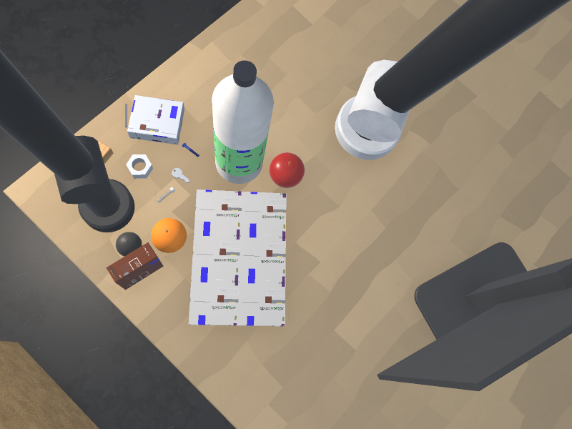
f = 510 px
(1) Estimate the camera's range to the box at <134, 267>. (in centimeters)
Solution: ~78.9 cm
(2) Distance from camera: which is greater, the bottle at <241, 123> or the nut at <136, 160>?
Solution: the nut
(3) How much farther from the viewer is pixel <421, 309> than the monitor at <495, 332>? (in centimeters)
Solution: ~26.6 cm
